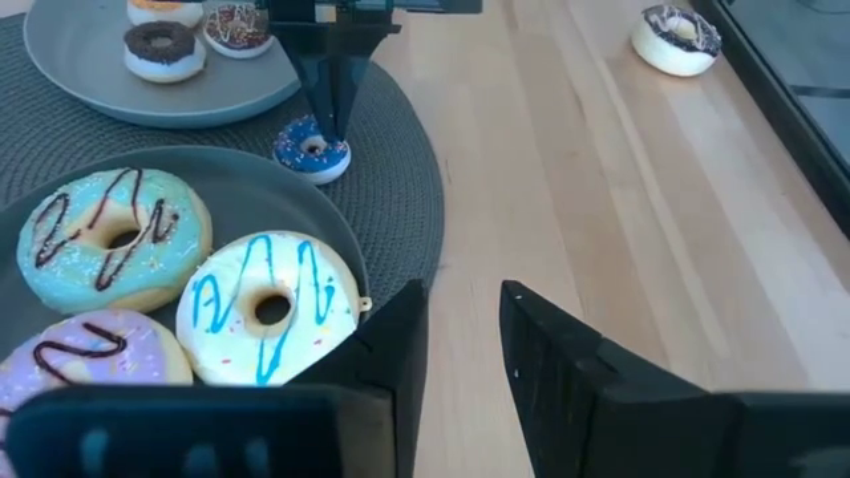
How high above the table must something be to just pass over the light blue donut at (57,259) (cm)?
Approx. 3.7 centimetres.
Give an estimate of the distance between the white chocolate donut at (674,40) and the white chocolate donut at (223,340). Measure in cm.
Approx. 44.1 centimetres.
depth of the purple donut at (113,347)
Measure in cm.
Approx. 16.9 centimetres.
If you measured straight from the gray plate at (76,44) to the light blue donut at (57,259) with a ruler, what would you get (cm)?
Approx. 19.7 centimetres.
